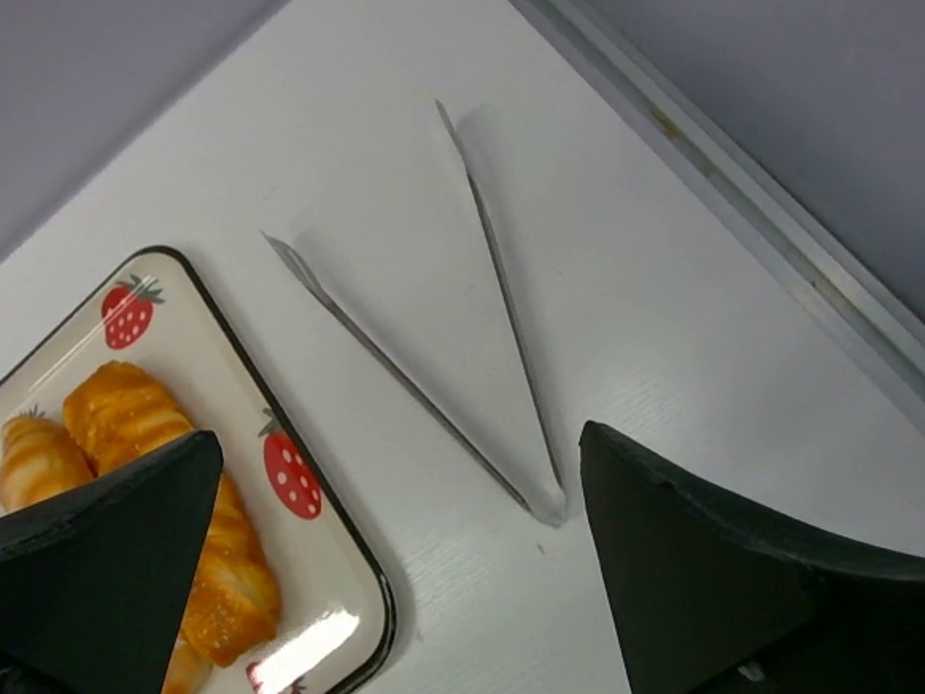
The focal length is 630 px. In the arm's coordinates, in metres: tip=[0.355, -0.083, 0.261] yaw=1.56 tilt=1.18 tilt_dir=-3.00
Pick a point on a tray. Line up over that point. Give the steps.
Tray: pixel (337, 631)
Spot straight below the gripper: (554, 498)
Error right in the picture ≈ -0.137 m
Error up in the picture ≈ -0.076 m
Picture right, in the arm's axes = (cos(yaw), sin(yaw)) = (cos(1.56), sin(1.56)) = (0.011, 1.000)
Picture up, in the arm's axes = (-sin(yaw), cos(yaw)) = (-1.000, 0.011)
Move = error right · picture right + error up · picture up = -0.137 · (0.011, 1.000) + (-0.076) · (-1.000, 0.011) = (0.074, -0.138) m
New position = tip + move = (0.355, -0.083) + (0.074, -0.138) = (0.429, -0.221) m
Length of the move = √(0.074² + (-0.138)²) = 0.157 m
Lined up before the move (within 0.02 m)? 0.157 ≥ 0.02, so no
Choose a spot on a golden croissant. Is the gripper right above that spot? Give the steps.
Golden croissant: pixel (121, 413)
Spot straight below the gripper: (554, 498)
Error right in the picture ≈ -0.285 m
Error up in the picture ≈ 0.062 m
Picture right, in the arm's axes = (cos(yaw), sin(yaw)) = (cos(1.56), sin(1.56)) = (0.011, 1.000)
Picture up, in the arm's axes = (-sin(yaw), cos(yaw)) = (-1.000, 0.011)
Move = error right · picture right + error up · picture up = -0.285 · (0.011, 1.000) + 0.062 · (-1.000, 0.011) = (-0.065, -0.284) m
New position = tip + move = (0.355, -0.083) + (-0.065, -0.284) = (0.290, -0.367) m
Length of the move = √((-0.065)² + (-0.284)²) = 0.291 m
Lined up (within 0.02 m)? 0.291 ≥ 0.02, so no
